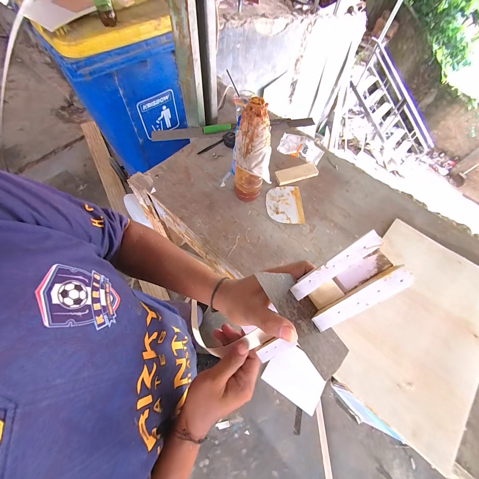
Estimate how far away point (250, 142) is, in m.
0.571
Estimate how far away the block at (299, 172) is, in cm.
79.1
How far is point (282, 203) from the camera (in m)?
0.738
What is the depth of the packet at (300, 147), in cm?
82.5
